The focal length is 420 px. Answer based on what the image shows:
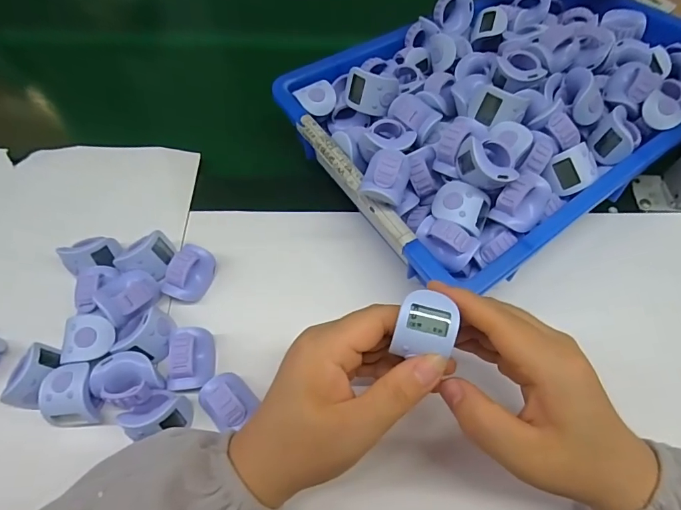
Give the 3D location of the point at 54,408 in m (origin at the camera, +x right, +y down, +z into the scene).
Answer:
(-0.177, 0.096, 0.276)

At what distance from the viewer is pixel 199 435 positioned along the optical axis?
0.226 meters

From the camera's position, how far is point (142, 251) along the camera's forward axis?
32.2cm

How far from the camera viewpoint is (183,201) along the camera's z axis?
1.227ft

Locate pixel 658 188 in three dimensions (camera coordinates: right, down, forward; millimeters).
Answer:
(289, -61, 368)

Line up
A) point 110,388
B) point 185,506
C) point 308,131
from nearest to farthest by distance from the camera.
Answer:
point 185,506, point 110,388, point 308,131

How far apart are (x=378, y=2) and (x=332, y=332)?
162.0cm

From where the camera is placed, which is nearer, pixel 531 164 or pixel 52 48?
pixel 531 164

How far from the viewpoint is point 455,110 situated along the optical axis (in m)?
0.330

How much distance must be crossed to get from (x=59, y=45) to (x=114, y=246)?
1651 millimetres

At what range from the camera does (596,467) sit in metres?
0.192

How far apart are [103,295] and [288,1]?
5.081 ft

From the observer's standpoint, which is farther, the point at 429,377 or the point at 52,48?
the point at 52,48

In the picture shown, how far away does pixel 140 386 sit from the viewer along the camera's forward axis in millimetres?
280

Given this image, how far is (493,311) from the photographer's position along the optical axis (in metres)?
0.212

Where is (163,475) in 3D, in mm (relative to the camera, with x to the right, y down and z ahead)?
(-81, 103, 203)

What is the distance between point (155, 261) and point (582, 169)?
321 mm

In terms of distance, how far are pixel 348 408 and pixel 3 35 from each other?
1.799 m

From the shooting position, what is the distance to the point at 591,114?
31.5cm

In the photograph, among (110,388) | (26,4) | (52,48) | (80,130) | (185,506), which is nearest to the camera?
(185,506)

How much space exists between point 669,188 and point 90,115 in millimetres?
1992

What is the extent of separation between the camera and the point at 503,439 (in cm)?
19.8

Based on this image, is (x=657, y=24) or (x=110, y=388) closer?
(x=110, y=388)
